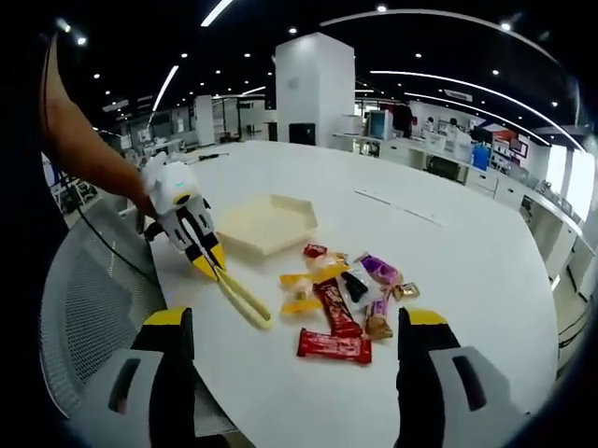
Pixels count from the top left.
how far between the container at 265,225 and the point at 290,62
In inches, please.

About 140.9 inches

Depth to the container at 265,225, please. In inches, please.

About 16.8 inches

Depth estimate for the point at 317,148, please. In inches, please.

About 52.0 inches

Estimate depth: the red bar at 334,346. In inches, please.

About 7.3 inches

